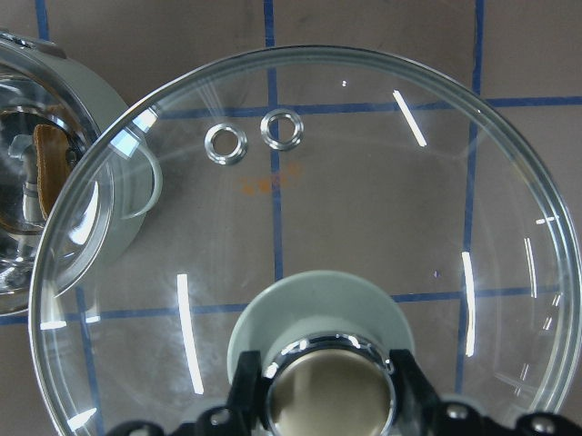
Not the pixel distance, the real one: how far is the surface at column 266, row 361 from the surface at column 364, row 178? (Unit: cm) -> It's about 38.3 cm.
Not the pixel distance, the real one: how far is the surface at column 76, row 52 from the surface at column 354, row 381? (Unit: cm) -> It's about 46.8 cm.
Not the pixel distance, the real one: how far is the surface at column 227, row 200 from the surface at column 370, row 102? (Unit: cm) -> It's about 21.0 cm.
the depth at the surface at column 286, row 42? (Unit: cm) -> 46.2 cm.
